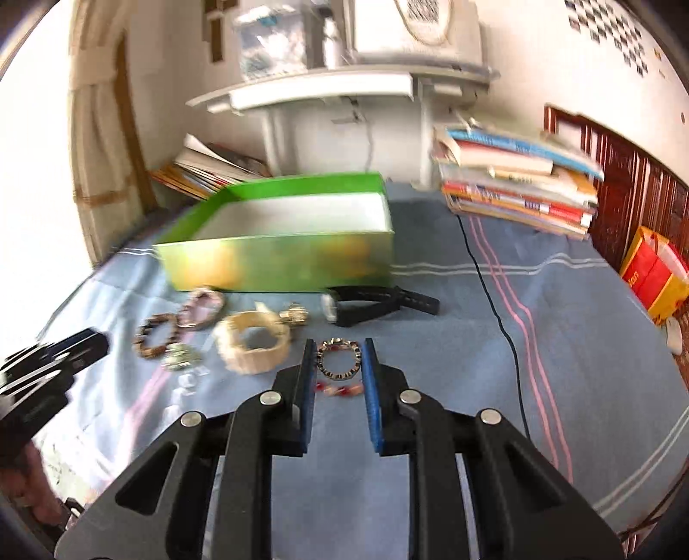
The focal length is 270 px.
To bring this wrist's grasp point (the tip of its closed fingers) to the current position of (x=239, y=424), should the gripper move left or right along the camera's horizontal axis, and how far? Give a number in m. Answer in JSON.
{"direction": "left", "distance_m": 0.029}

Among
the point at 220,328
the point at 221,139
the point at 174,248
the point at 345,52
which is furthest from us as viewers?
the point at 221,139

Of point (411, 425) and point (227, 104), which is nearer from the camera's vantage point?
point (411, 425)

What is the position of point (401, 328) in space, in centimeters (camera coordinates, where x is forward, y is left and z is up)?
(24.1, -5.6, -4.5)

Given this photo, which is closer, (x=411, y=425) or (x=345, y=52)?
(x=411, y=425)

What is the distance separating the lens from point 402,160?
579 millimetres

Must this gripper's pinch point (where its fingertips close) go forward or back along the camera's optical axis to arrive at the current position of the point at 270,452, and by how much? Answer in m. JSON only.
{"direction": "back", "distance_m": 0.069}

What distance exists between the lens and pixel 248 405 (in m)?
0.070

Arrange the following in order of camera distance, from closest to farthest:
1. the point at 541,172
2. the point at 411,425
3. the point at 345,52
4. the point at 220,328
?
the point at 411,425 → the point at 220,328 → the point at 541,172 → the point at 345,52

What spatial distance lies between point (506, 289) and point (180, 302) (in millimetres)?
399

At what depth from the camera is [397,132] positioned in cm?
53.8

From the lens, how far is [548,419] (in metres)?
0.143

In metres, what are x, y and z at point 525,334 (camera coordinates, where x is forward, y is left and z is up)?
(0.209, -0.179, -0.053)

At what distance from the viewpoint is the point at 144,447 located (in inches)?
5.58

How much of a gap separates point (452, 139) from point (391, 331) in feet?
1.031

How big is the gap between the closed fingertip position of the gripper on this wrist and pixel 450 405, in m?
0.111

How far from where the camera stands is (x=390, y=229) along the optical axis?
0.796ft

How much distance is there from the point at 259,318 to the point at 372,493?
0.592ft

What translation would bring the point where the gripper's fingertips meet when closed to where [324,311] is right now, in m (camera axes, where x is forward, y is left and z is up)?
(0.137, 0.018, 0.005)

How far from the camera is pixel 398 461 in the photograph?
0.477 ft

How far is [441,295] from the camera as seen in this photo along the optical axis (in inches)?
10.70

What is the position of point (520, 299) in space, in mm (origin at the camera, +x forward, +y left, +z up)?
(252, -205, -22)

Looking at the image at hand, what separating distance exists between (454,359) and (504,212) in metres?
0.314

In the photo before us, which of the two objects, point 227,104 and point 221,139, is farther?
point 221,139

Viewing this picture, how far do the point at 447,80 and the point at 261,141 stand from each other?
1.616ft

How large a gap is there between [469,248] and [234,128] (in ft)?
2.058

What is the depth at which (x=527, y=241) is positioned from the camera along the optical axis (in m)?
0.339
